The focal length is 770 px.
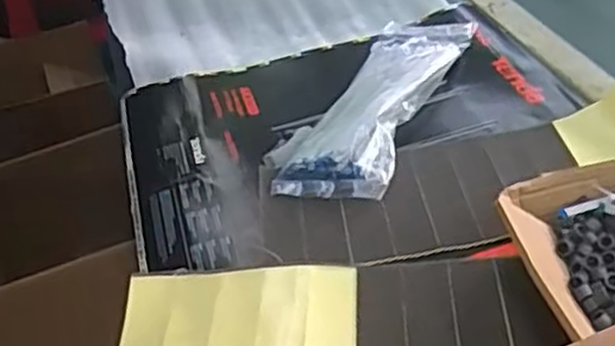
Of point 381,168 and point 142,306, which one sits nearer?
point 142,306

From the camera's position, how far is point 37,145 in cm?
162.7

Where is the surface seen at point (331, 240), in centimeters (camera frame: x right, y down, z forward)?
(1.7, 4.5, 52.8)

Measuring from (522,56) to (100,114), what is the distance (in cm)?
113.9

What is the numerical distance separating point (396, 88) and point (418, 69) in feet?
0.130

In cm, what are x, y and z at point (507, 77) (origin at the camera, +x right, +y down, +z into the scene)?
(18.0, -8.6, 67.2)

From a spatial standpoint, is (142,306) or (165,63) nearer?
(142,306)

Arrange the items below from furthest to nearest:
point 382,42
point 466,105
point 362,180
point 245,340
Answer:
point 382,42 > point 466,105 > point 362,180 > point 245,340

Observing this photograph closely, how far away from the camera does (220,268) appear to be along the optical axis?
1.737 feet

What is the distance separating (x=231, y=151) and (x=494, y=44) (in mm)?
275

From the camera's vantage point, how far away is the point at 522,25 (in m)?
0.769

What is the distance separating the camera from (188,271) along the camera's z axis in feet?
1.746

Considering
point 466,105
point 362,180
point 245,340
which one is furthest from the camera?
point 466,105

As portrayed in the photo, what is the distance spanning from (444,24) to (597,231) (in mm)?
364

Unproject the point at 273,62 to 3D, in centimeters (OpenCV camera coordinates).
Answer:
(-3.4, -11.3, 77.3)

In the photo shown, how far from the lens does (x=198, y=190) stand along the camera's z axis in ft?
1.987

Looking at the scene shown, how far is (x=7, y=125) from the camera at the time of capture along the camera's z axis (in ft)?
5.284

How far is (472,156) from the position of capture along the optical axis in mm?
588

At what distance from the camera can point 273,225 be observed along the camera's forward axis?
1.834 ft

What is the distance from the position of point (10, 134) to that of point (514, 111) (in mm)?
1268

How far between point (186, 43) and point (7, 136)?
3.100 ft

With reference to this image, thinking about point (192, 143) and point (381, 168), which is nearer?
point (381, 168)

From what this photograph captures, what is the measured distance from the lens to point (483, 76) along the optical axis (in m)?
0.684
